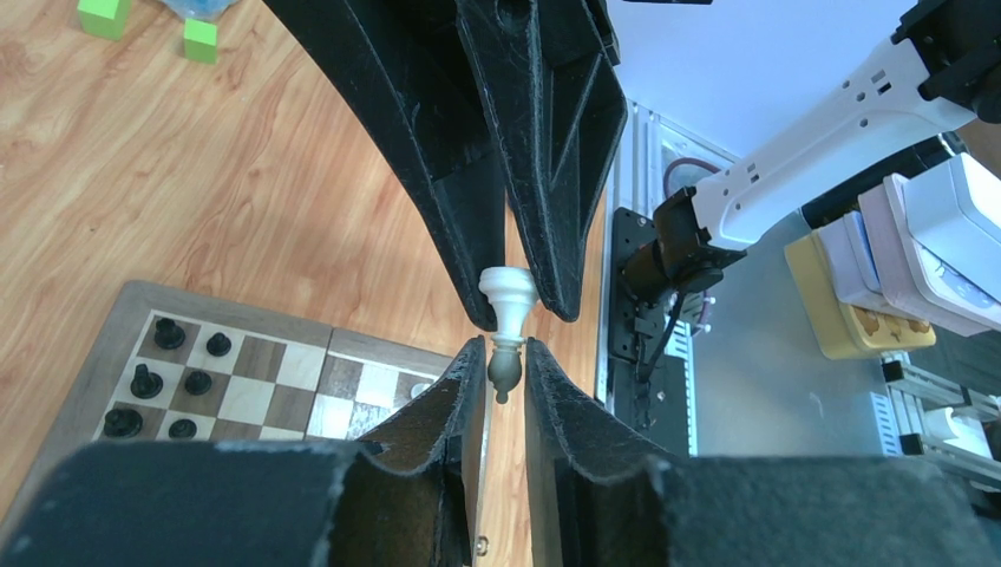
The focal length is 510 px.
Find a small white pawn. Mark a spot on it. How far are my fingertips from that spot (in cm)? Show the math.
Where the fingertips would meet: pixel (505, 348), depth ≈ 14.9 cm
Small white pawn: pixel (505, 282), depth ≈ 14.1 cm
Forward = object depth − fingertip depth = 14.1 − 14.9 = -0.8 cm
Right of the fingertips ≈ 0.0 cm
Down from the fingertips ≈ -1.9 cm
Total distance = √(forward² + right² + down²) = √((-0.8)² + 0.0² + (-1.9)²) = 2.1 cm
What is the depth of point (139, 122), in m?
0.43
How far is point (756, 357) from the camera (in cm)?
65.1
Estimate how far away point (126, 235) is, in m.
0.39
